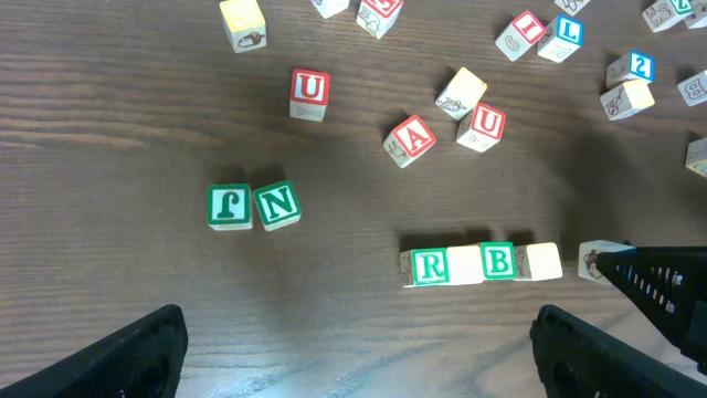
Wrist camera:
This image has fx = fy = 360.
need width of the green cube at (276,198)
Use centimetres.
The real width of the green cube at (276,198) is roughly 2.9 cm.
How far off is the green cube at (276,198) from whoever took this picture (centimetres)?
The z-distance from the camera to the green cube at (276,198) is 26.9 cm.
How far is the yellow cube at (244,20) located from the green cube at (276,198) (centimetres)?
Measured in 3D, the distance from the yellow cube at (244,20) to the green cube at (276,198) is 15.3 cm.
